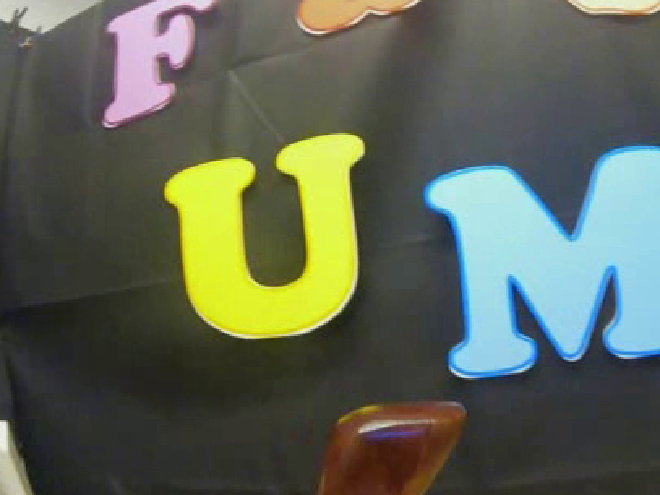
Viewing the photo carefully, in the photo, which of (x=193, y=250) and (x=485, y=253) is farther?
(x=193, y=250)

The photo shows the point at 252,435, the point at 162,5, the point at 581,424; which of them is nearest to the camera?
the point at 581,424

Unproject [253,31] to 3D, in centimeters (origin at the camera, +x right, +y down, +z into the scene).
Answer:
(-13.7, -44.6, 86.8)

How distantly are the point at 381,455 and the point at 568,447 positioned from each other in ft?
2.063

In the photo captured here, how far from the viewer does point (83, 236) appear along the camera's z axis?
0.910m

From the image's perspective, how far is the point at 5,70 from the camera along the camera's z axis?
114.2 centimetres

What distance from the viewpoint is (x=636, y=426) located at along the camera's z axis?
1.802ft

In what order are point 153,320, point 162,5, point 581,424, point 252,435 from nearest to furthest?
point 581,424, point 252,435, point 153,320, point 162,5

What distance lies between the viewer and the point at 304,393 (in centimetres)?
71.5

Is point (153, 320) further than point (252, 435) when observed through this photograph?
Yes

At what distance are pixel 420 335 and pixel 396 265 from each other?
111 mm

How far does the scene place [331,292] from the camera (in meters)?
0.722

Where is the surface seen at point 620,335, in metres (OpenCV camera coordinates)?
(0.367, 0.116, 0.579)

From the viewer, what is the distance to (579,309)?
0.604 metres

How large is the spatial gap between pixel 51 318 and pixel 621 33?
1135mm

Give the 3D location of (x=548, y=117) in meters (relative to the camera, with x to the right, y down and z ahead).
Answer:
(0.298, -0.211, 0.660)

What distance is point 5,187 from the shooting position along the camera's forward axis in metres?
1.026

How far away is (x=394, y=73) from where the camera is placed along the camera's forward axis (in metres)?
0.754

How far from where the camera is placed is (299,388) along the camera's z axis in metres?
0.719

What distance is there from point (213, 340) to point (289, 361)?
0.132m

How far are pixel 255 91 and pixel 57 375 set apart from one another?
0.689 metres

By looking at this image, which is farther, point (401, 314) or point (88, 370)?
point (88, 370)

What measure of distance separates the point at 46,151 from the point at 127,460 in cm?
73.7
